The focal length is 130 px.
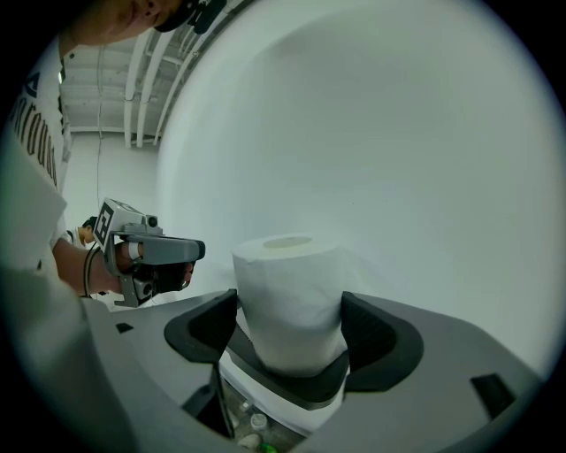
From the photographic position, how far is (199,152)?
1.019 ft

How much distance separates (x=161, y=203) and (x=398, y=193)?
1.249m

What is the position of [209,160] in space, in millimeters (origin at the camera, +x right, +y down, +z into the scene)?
(-180, -155, 274)

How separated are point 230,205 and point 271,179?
10.2cm

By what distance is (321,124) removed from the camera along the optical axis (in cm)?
12.3

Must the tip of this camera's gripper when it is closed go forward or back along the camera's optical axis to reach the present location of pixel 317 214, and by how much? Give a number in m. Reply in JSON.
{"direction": "forward", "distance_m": 0.032}

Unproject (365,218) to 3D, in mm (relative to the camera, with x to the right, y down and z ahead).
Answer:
(74, -7, 111)

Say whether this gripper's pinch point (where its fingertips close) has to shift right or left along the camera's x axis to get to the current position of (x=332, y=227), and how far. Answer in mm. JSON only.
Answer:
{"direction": "right", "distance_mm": 55}

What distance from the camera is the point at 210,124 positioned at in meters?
0.272

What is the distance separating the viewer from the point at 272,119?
0.520ft

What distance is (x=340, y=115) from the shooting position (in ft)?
0.359

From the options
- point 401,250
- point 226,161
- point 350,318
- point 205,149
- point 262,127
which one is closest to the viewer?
point 350,318

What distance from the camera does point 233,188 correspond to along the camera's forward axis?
221 millimetres

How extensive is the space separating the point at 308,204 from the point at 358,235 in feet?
0.200

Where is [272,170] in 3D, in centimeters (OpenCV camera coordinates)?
(-1.6, -7.3, 16.7)

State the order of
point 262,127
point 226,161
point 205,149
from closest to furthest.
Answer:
point 262,127 < point 226,161 < point 205,149

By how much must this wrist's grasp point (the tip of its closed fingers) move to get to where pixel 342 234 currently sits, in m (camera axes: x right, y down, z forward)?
(0.064, -0.045, 0.018)

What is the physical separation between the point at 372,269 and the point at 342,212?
0.062m

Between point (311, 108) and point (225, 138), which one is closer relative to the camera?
point (311, 108)

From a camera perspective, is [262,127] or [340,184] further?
[262,127]

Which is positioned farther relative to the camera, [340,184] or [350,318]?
[340,184]

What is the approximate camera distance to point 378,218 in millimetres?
105

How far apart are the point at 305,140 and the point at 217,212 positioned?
21.5 cm

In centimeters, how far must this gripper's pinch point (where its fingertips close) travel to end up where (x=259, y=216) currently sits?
10.9

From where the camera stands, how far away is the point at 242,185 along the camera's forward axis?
0.204 metres

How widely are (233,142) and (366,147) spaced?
0.217 meters

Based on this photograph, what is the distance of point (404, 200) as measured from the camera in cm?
9.0
